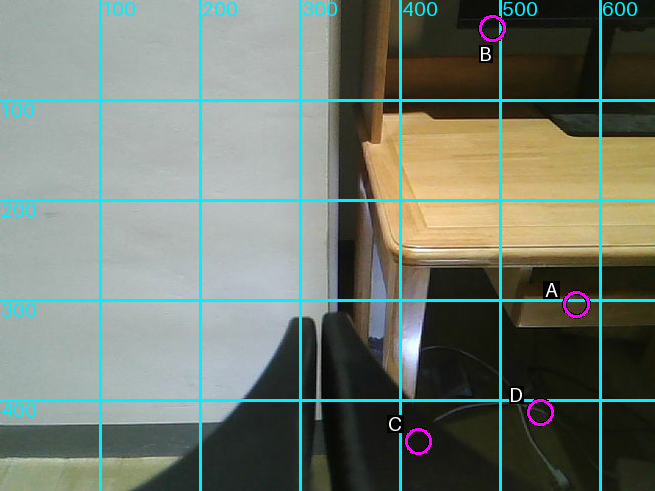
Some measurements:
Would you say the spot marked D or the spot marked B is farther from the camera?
spot marked D

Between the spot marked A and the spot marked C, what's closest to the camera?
spot marked C

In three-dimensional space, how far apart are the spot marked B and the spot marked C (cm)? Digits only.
79.1

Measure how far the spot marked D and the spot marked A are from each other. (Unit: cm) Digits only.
81.0

